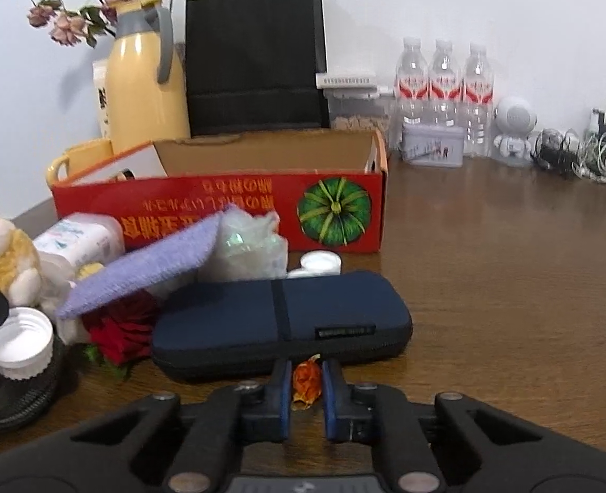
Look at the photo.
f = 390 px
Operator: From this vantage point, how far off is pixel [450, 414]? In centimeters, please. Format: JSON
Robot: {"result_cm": 7.7}
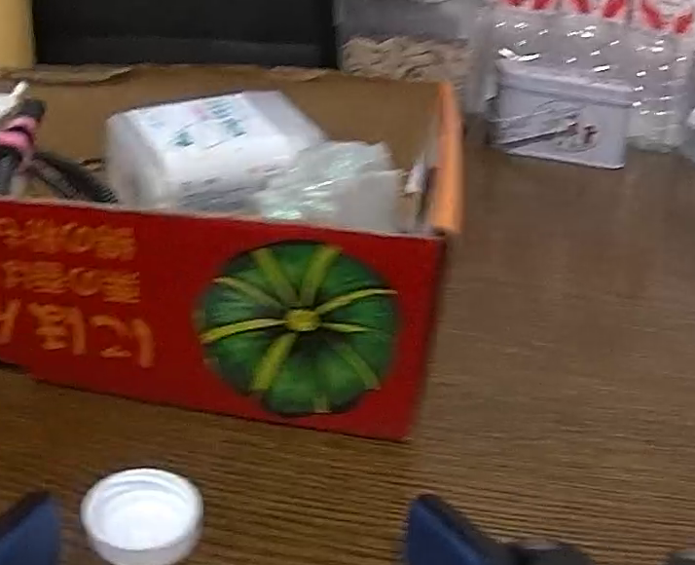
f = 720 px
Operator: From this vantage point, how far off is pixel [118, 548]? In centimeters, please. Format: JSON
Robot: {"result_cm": 16.0}
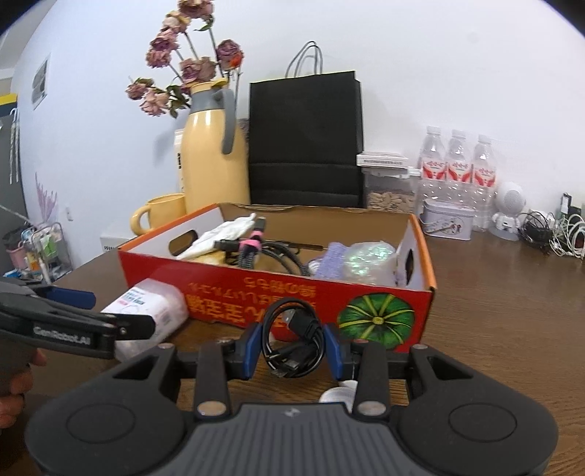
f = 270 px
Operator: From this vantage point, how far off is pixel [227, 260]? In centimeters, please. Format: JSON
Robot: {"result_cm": 27.4}
